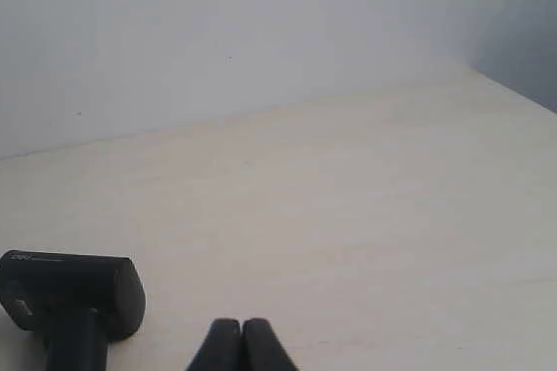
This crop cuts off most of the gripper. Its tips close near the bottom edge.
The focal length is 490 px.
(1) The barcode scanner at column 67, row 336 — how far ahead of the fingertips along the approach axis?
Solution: Around 17.7 cm
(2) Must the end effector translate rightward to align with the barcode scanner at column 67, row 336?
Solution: No
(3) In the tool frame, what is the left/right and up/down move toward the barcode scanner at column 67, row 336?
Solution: 11.2 cm to the left, 11.2 cm down
